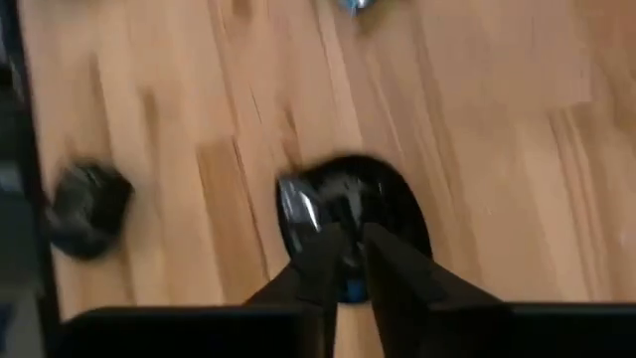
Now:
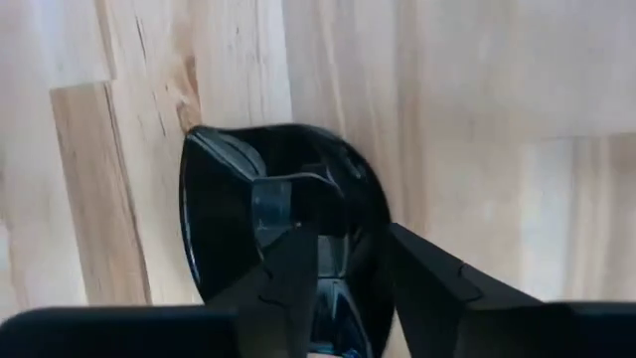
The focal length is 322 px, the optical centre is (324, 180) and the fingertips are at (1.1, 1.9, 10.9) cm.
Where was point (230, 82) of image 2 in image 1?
[317, 122]
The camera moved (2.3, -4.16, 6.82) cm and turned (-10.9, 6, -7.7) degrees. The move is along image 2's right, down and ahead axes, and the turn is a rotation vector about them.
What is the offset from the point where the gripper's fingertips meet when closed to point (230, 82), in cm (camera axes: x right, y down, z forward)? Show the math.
Same point in image 1: (317, 122)
Lens distortion: small
Corrected for the turn = (317, 122) rotated by (10.9, -6, 7.7) degrees = (294, 52)
Disparity in x = 294 - 230 = 64 px
Pixels from centre = 294 - 324 = -30 px
Depth = (focal length * move right - pixels from centre * move ahead) / disparity = (322 * 2.3 - (-30) * 6.82) / 64 = (740.6 - (-204.6)) / 64 = 945.2 / 64 = 14.8 cm
Right of the camera = (x - centre x) * depth / focal length = (230 - 324) * 14.8 / 322 = -4.3 cm
Down from the camera = (y - centre y) * depth / focal length = (82 - 180) * 14.8 / 322 = -4.5 cm
From the fingertips = (right, down, depth) - fingertips = (-4.3, -4.5, 14.8) - (1.1, 1.9, 10.9) = (-5.4, -6.4, 3.9) cm
Between the fingers? no
